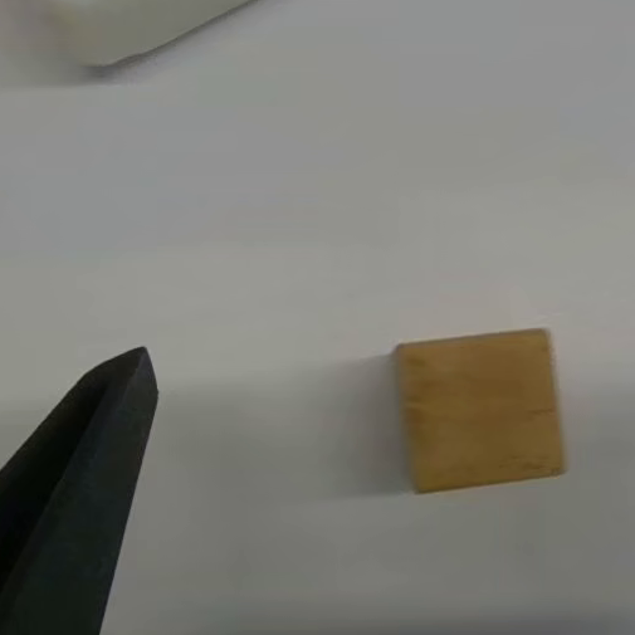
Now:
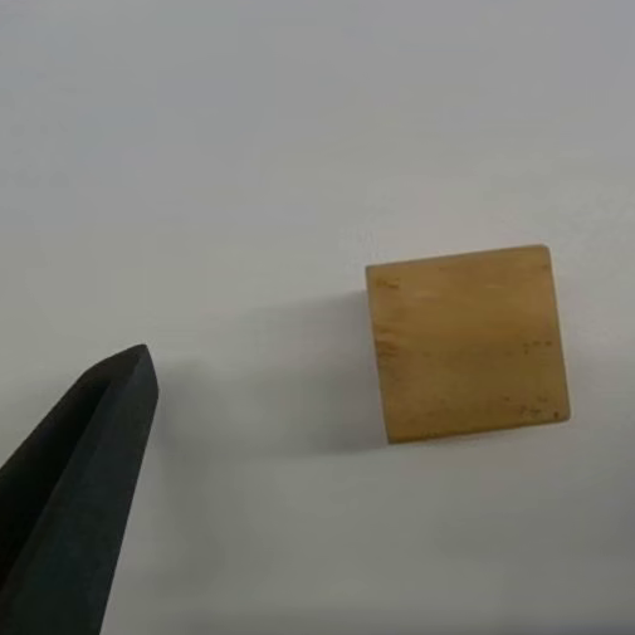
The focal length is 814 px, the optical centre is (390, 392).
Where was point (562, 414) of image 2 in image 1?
[560, 468]
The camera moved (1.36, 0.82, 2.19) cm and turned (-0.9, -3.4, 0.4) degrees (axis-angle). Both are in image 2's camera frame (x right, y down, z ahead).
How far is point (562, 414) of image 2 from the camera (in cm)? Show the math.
Match in image 1: (560, 468)
Lens distortion: small
With the camera's turn undone = (560, 468) rotated by (0.9, 3.4, -0.4) degrees = (611, 455)
Disparity in x = 611 - 562 = 49 px
Pixels from centre = 611 - 390 = 221 px
Depth = (focal length · move right - pixels from centre · move ahead) / disparity = (814 · 1.36 - 221 · 2.19) / 49 = (1107.04 - 483.99) / 49 = 623.05 / 49 = 12.7 cm
